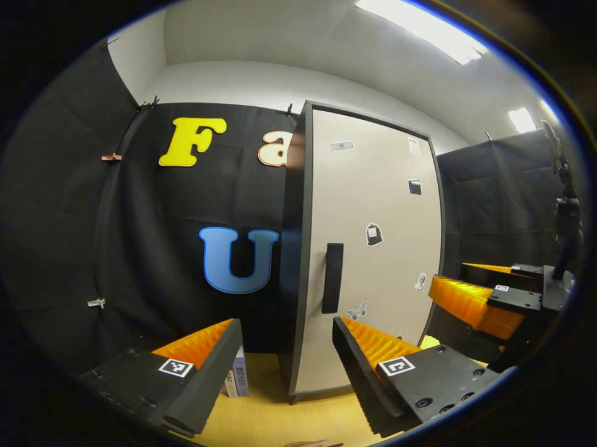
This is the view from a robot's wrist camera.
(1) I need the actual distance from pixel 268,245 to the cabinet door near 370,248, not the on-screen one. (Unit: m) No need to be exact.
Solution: 0.49
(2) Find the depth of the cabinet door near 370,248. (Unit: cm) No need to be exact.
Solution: 38
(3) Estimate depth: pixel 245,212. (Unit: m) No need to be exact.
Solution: 0.79
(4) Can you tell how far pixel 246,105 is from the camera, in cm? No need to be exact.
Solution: 90
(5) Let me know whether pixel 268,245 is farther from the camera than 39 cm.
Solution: Yes.
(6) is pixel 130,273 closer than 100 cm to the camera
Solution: Yes.
